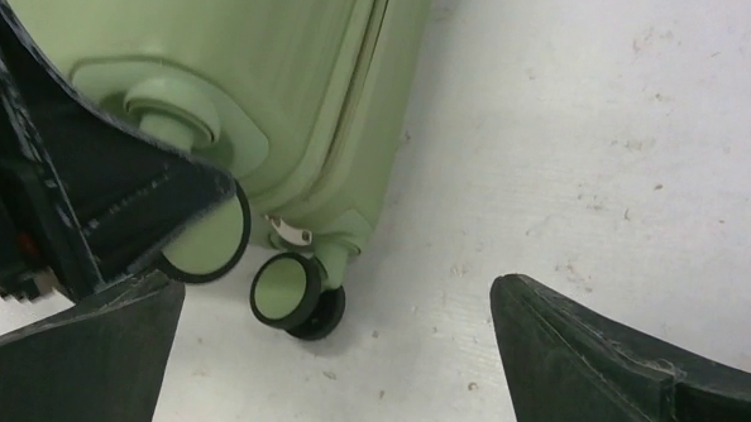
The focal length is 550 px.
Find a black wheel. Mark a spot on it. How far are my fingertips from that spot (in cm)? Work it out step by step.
Where the fingertips would meet: at (332, 280), depth ≈ 14.9 cm
Black wheel: at (315, 327), depth ≈ 39.7 cm
Forward = object depth - fingertip depth = 39.7 - 14.9 = 24.8 cm
Right of the fingertips ≈ -1.7 cm
Down from the fingertips ≈ 6.5 cm
Distance = √(forward² + right² + down²) = √(24.8² + (-1.7)² + 6.5²) = 25.7 cm
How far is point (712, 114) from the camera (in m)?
0.378
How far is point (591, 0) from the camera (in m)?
0.452
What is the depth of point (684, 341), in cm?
32.8
